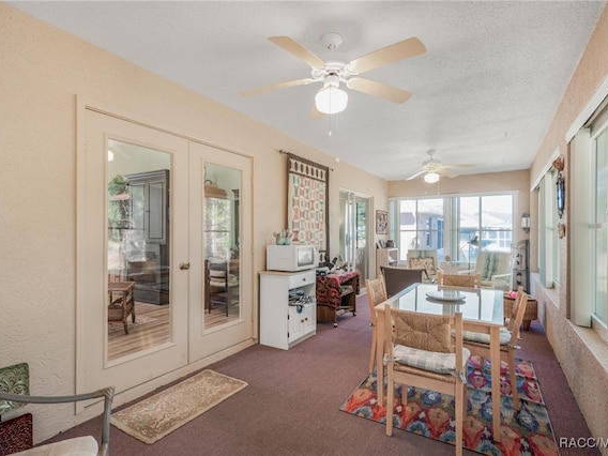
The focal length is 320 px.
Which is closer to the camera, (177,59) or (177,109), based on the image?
(177,59)

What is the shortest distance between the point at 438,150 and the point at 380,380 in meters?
3.99

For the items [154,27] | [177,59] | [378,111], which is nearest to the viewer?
[154,27]

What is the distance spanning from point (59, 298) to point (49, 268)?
0.22m

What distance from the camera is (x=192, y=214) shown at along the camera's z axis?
314 cm

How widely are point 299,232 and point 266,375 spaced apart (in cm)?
213

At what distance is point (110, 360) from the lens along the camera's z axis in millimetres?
2460

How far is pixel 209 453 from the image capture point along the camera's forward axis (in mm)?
1967

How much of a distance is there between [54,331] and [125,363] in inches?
25.2

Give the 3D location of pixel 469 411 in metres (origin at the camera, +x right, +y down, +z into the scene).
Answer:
(1.23, 1.37, 2.41)

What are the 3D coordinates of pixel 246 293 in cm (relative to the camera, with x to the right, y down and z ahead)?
(-68, 79, 379)

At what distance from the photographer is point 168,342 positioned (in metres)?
2.92

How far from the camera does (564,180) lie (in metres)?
3.08

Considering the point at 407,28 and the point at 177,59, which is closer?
the point at 407,28

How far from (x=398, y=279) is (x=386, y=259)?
10.1 feet

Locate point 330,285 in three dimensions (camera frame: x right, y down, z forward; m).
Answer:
(0.38, 0.83, 4.66)

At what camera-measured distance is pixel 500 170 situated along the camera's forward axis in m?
7.01

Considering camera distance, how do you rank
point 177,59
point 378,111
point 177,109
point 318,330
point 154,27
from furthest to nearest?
point 318,330, point 378,111, point 177,109, point 177,59, point 154,27

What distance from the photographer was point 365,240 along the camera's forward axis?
7380 millimetres

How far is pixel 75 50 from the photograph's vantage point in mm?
2224

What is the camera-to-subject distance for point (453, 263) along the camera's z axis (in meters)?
7.29

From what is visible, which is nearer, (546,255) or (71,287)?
(71,287)

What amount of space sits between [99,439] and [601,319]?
370cm
